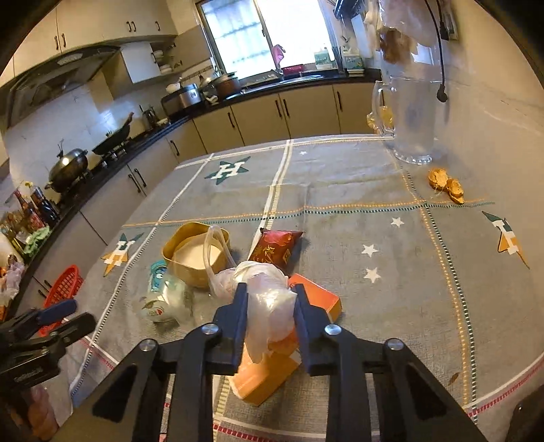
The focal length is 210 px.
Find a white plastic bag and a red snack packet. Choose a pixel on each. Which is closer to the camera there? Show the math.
White plastic bag: at (270, 306), depth ≈ 10.3 cm
Red snack packet: at (275, 250), depth ≈ 19.0 cm
Depths: 10.3 < 19.0
Closer: white plastic bag
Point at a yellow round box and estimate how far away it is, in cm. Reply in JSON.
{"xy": [196, 252], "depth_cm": 20.5}
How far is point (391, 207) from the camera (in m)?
0.225
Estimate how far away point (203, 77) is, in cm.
154.6
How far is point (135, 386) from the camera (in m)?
0.043
